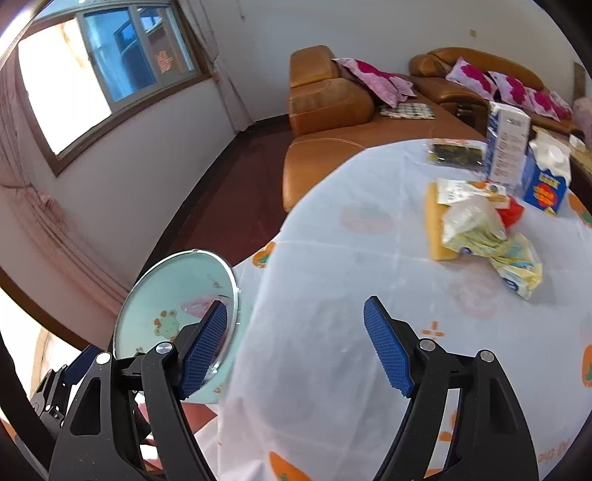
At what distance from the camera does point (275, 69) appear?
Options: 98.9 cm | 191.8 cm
191.8 cm
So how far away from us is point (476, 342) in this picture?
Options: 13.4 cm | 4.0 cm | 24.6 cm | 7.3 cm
13.4 cm
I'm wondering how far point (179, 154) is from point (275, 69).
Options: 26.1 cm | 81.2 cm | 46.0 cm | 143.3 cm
143.3 cm
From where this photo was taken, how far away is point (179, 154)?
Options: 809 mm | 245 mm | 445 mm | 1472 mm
1472 mm
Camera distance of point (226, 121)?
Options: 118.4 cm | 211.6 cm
211.6 cm
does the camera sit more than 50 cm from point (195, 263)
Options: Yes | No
No
